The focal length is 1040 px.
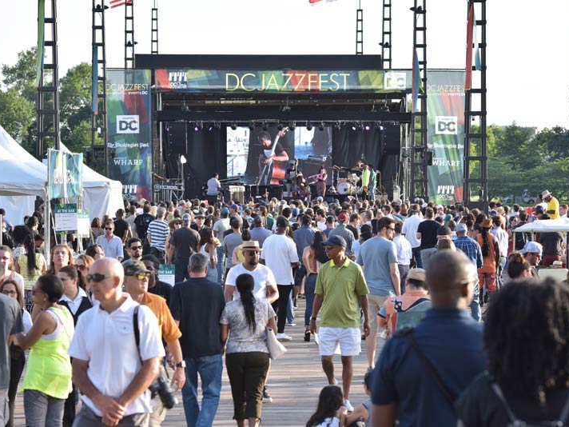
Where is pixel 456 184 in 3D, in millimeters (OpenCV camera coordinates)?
(6064, -1027, 36531)

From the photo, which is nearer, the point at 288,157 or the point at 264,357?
the point at 264,357

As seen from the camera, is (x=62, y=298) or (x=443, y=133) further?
(x=443, y=133)

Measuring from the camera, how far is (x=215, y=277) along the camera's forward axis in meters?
14.3

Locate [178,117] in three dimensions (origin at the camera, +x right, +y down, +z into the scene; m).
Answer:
(-3.76, -3.42, 36.84)

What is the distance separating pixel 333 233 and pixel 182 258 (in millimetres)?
2127

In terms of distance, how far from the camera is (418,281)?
7.51 meters

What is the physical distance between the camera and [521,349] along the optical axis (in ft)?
10.2

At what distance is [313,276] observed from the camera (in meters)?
14.1

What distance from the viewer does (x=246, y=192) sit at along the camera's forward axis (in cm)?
4175

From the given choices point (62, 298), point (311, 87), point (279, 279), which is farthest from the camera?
point (311, 87)

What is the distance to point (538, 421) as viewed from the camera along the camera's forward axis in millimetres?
3078

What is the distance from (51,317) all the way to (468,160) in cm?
2409

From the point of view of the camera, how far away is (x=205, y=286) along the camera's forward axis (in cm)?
816

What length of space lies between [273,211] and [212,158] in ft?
60.7

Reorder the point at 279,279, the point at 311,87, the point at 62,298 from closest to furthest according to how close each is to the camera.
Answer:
1. the point at 62,298
2. the point at 279,279
3. the point at 311,87

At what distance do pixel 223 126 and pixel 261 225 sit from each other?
27227 millimetres

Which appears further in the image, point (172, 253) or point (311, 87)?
point (311, 87)

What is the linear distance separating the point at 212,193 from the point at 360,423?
93.7 feet

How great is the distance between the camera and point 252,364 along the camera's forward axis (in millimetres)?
8266

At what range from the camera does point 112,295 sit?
213 inches

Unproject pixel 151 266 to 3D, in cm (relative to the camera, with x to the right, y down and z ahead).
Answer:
(-117, 47, 916)

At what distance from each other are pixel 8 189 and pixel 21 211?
13052 millimetres
